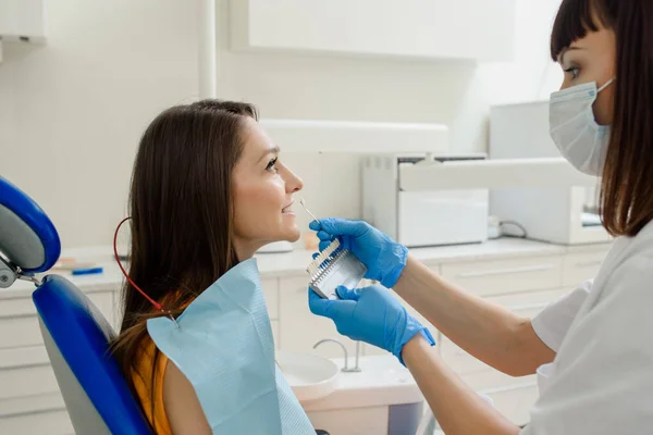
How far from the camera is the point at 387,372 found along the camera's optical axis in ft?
4.81

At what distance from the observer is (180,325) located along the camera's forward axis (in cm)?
99

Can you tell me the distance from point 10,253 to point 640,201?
899 millimetres

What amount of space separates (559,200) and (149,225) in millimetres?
2164

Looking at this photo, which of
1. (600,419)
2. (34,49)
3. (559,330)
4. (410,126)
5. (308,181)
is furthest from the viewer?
(308,181)

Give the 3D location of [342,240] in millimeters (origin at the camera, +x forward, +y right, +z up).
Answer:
(1493, 38, -56)

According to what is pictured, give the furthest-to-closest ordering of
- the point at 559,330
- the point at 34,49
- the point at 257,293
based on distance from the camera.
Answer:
the point at 34,49 > the point at 559,330 > the point at 257,293

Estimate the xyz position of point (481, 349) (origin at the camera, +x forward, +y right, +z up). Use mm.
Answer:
(1404, 347, -296)

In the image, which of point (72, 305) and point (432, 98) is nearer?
point (72, 305)

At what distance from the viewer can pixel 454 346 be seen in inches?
102

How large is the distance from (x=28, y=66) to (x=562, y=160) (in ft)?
6.46

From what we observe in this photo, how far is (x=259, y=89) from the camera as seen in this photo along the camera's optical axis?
9.04 feet

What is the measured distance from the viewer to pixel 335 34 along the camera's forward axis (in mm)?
2545

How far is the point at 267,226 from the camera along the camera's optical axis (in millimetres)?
1228

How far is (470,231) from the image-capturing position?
2.85 meters

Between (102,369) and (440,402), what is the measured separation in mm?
562

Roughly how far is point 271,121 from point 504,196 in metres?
1.96

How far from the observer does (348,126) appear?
1.59m

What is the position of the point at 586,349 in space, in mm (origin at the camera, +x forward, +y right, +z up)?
(875, 362, -185)

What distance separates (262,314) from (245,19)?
172 cm

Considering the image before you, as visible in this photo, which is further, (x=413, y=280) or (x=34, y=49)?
(x=34, y=49)

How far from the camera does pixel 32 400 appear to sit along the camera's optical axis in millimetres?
2045

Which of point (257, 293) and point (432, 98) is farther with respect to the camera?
point (432, 98)
